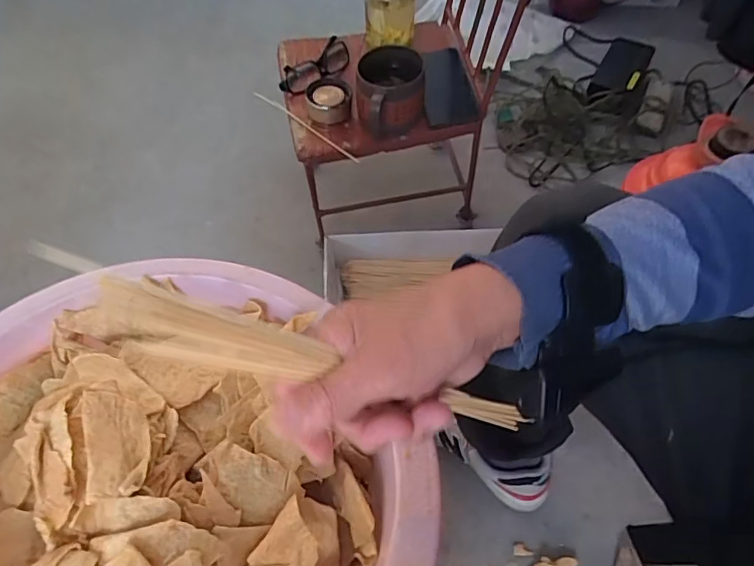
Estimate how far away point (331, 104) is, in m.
0.738
